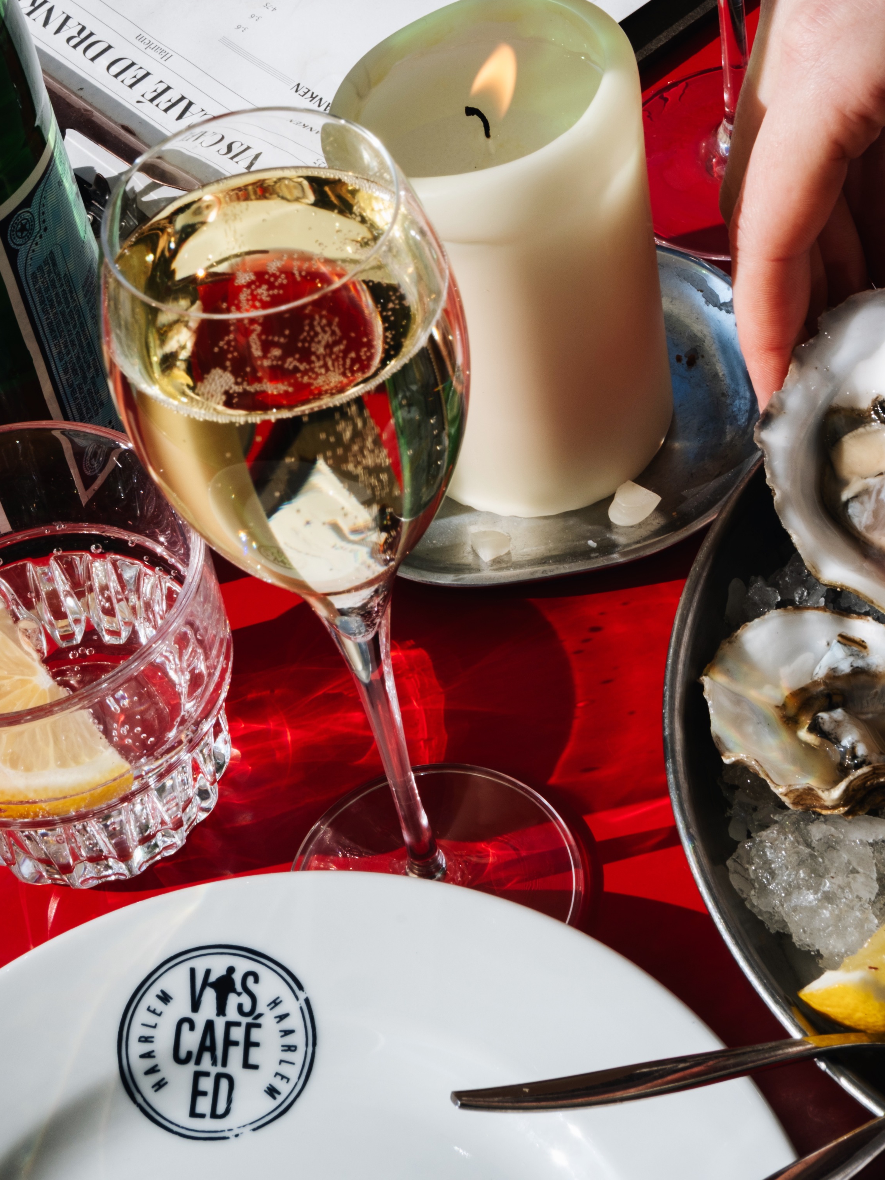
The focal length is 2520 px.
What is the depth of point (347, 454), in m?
0.470
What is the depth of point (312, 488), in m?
0.470
